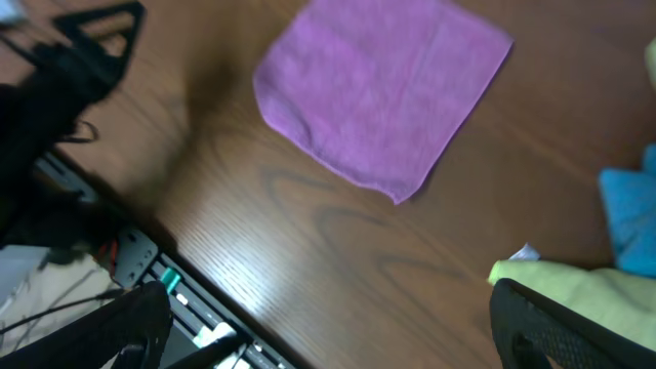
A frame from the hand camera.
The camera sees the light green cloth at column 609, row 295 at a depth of 13.5 in.
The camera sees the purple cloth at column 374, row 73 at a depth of 19.0 in.
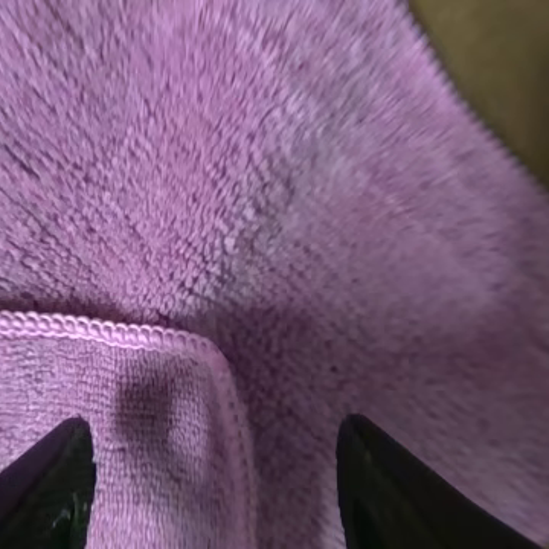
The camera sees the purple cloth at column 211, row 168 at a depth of 4.5 in.
